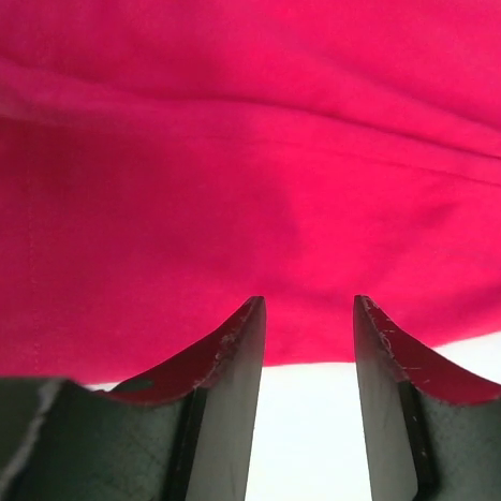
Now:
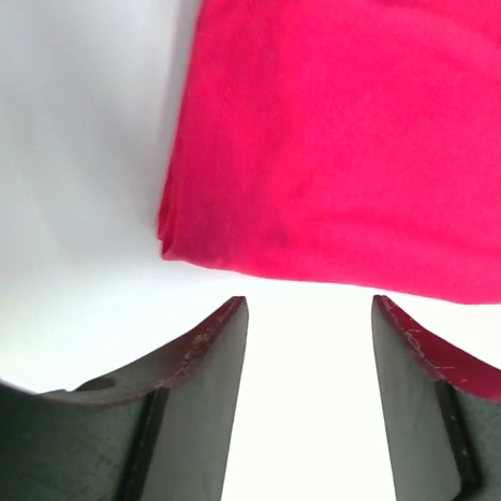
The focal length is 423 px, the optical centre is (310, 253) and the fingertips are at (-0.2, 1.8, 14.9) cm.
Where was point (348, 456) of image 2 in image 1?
out of view
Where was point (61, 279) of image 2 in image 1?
out of view
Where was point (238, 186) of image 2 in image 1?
[71, 291]
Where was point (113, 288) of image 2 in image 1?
out of view
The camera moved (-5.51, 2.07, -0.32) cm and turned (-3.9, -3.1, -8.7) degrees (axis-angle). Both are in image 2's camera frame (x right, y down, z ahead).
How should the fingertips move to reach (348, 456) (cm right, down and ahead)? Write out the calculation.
Match in image 1: out of view, so can't triangulate
Depth by eye ≈ 25.2 cm
Right of the camera = (x - centre x) × depth / focal length = (348 - 310) × 25.2 / 423 = 2.3 cm
Down from the camera = (y - centre y) × depth / focal length = (456 - 253) × 25.2 / 423 = 12.1 cm
From the fingertips = (right, down, depth) - fingertips = (2.3, 12.1, 25.2) - (-0.2, 1.8, 14.9) = (2.5, 10.3, 10.3) cm
Is that point where the fingertips would close? no
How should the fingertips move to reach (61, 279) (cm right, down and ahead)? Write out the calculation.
Match in image 1: out of view, so can't triangulate
Depth by eye ≈ 16.0 cm
Right of the camera = (x - centre x) × depth / focal length = (61 - 310) × 16.0 / 423 = -9.4 cm
Down from the camera = (y - centre y) × depth / focal length = (279 - 253) × 16.0 / 423 = 1.0 cm
From the fingertips = (right, down, depth) - fingertips = (-9.4, 1.0, 16.0) - (-0.2, 1.8, 14.9) = (-9.2, -0.8, 1.1) cm
Is that point where the fingertips would close? no
